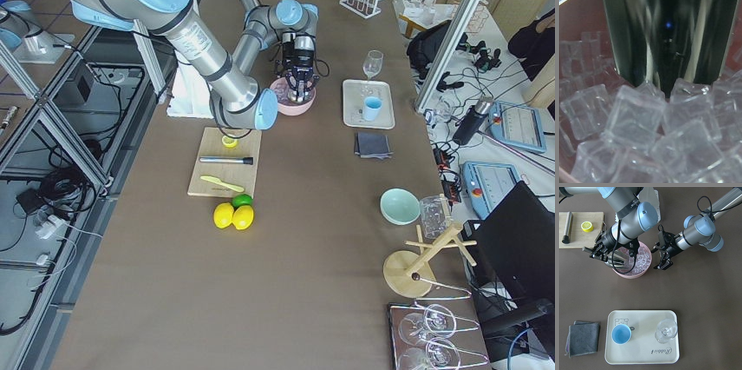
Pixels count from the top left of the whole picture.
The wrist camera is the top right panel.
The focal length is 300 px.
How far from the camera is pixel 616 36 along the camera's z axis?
21.2cm

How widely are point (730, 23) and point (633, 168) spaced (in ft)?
0.41

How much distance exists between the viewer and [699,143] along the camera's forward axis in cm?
13.2

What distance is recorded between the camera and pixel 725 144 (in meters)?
0.14

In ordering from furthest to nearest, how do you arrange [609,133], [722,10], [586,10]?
[586,10] > [722,10] > [609,133]

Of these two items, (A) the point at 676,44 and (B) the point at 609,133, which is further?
(A) the point at 676,44

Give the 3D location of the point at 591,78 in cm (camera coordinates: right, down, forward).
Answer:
(-4.2, -0.9, 21.7)

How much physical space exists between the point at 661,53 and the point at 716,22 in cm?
4.2

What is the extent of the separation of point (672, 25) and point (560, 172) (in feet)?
0.41

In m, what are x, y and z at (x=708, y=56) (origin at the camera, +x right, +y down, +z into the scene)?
(0.041, -0.025, 0.210)

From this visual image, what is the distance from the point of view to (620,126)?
137 mm

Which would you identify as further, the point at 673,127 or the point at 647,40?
the point at 647,40

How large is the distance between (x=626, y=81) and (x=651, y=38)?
0.134ft

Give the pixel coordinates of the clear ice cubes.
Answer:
(682, 148)

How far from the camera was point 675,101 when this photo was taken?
0.489ft

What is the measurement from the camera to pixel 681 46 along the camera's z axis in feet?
0.66

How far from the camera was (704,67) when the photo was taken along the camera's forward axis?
21.4cm

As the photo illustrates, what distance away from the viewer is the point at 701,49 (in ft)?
0.67
